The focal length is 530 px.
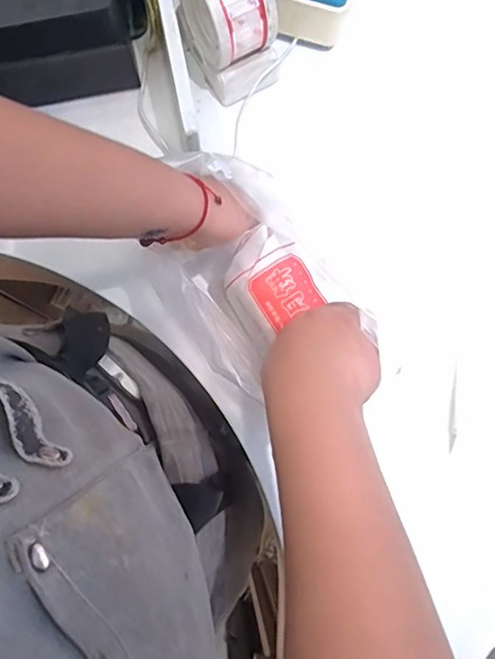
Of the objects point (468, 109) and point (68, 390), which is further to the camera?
point (468, 109)

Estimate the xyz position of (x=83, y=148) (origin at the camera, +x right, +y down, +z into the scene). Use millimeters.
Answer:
(-91, -101, 287)

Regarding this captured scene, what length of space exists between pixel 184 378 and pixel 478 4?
890 millimetres

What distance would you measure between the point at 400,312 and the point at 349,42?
296 millimetres

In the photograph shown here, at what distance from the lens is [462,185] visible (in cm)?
59.9

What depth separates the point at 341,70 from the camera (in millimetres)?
573

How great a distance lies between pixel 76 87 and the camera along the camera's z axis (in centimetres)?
51.3

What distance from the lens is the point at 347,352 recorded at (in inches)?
13.99

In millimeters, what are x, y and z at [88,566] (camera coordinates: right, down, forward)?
(-54, 80, 181)

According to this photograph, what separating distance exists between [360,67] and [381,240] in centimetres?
18.9

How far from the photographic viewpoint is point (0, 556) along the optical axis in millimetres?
156

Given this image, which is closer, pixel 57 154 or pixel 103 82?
pixel 57 154

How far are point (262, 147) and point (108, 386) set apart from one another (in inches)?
13.34

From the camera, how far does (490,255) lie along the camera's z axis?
59.6 centimetres

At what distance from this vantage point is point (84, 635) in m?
0.16

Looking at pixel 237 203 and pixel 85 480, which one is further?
pixel 237 203

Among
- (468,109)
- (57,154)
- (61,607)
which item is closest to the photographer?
(61,607)

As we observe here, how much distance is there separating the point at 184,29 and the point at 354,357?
0.40 m

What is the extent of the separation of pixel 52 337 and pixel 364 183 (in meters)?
0.39

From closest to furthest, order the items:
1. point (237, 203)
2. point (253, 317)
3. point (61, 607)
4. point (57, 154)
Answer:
1. point (61, 607)
2. point (57, 154)
3. point (237, 203)
4. point (253, 317)

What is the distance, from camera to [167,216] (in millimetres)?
350

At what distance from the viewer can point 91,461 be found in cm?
23.0

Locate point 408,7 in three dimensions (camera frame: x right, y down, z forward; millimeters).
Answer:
(172, -348, 574)
